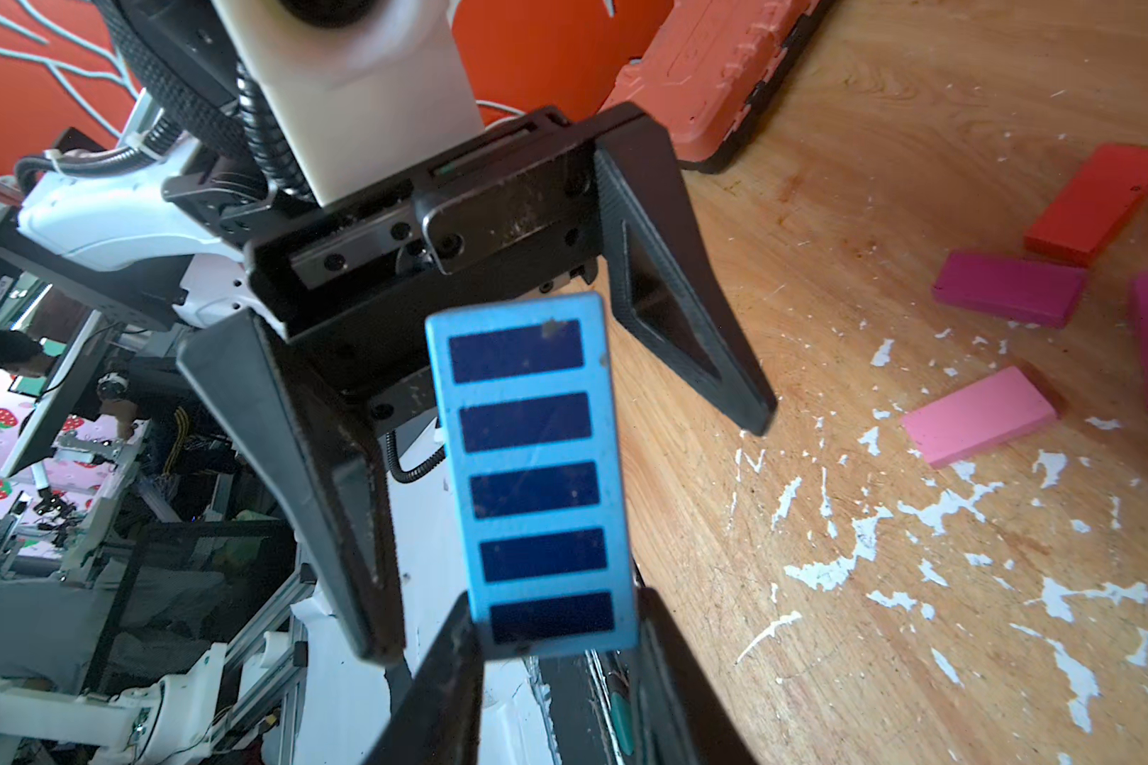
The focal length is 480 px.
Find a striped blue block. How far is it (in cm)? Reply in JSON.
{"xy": [533, 473], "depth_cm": 8.3}
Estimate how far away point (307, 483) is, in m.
0.101
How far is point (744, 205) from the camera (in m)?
0.444
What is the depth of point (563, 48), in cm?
64.8
